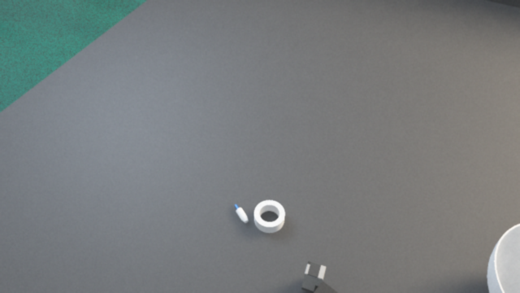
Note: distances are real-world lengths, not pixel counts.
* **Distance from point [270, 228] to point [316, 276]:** 4.6 in
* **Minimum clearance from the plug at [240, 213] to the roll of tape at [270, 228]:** 0.4 in
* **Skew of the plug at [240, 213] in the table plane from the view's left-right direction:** 59°
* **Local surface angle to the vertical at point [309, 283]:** 0°
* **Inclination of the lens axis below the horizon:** 49°
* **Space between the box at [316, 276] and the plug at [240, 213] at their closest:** 4.8 in
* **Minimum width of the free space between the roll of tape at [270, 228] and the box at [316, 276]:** 3.3 in
